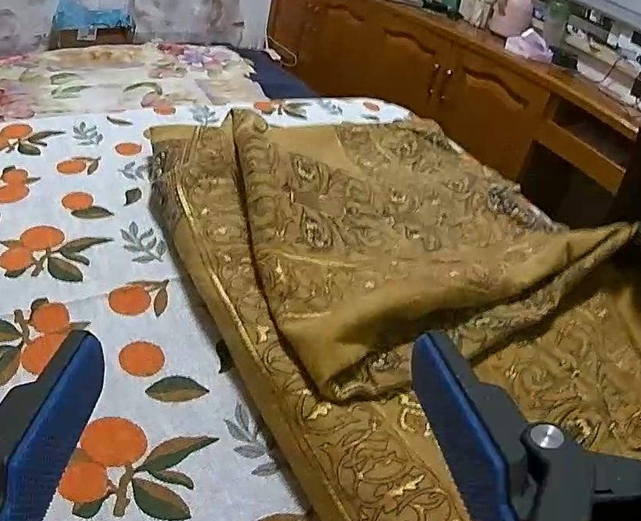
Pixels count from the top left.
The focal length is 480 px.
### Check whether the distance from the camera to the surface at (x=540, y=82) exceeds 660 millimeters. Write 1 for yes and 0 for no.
1

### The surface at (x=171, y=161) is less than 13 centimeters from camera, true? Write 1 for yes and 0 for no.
0

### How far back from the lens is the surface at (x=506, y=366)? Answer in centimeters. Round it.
Close to 23 centimeters.

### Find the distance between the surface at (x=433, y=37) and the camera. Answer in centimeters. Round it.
Maybe 144 centimeters.

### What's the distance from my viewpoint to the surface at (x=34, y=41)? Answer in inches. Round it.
Estimated at 61 inches.

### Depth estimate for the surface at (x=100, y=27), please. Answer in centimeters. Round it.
The depth is 153 centimeters.

